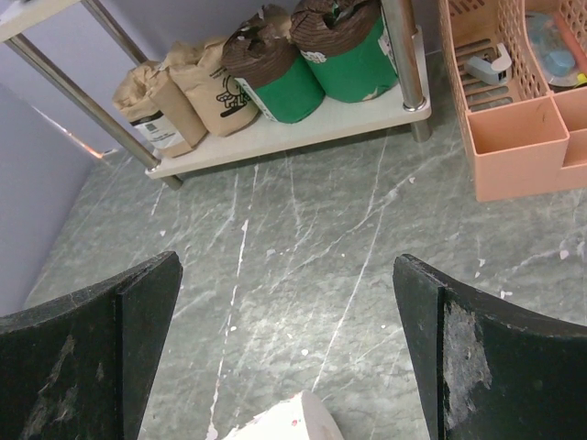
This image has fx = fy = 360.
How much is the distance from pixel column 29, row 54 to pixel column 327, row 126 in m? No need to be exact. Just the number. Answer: 0.41
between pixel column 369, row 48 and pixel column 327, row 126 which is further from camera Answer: pixel column 327, row 126
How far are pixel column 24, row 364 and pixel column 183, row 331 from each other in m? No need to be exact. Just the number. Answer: 0.49
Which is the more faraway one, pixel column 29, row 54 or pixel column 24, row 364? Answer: pixel column 29, row 54
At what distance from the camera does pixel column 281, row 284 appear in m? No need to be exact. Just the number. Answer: 0.49
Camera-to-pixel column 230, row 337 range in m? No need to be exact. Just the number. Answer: 0.48
